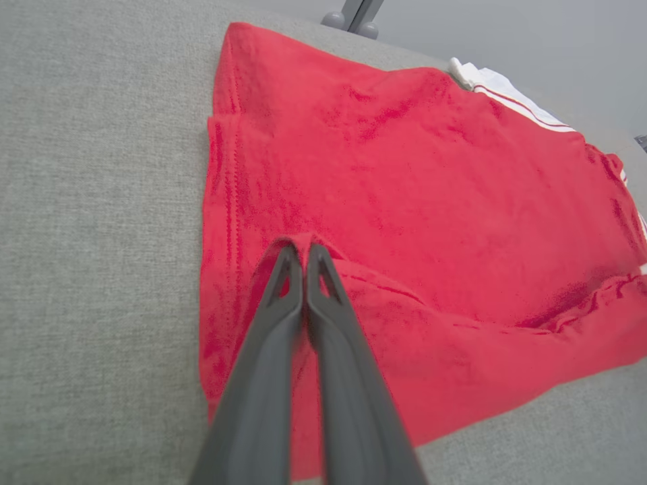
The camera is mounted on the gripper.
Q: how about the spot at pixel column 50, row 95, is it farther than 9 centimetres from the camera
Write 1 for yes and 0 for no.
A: 1
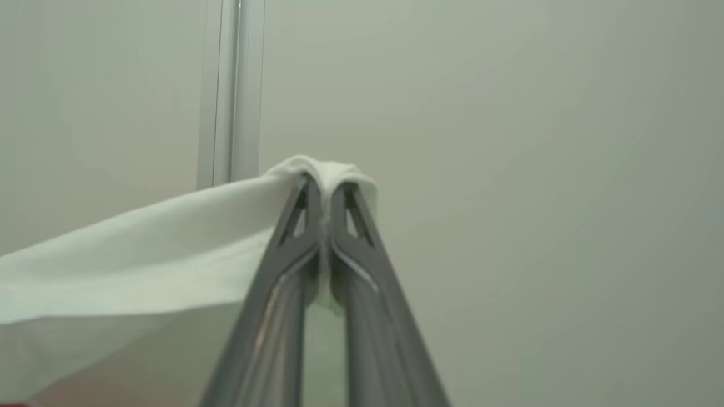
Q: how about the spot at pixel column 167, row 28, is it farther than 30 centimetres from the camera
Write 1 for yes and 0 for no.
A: 1
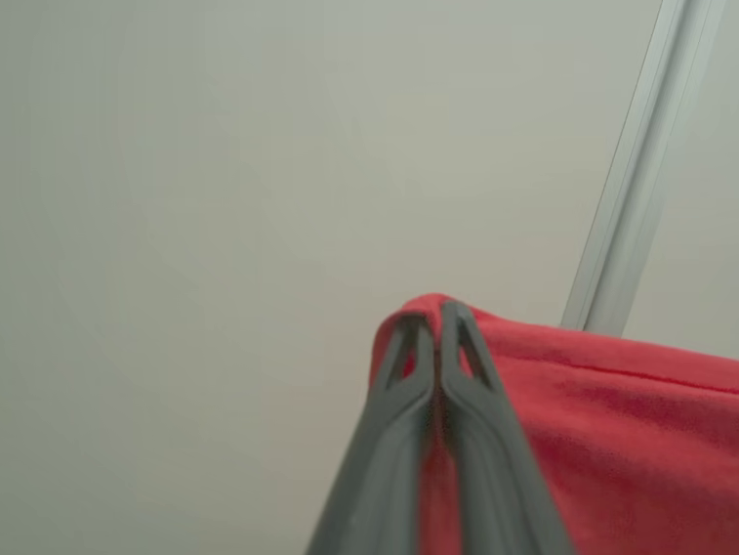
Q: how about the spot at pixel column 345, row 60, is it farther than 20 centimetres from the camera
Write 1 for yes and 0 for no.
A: 1
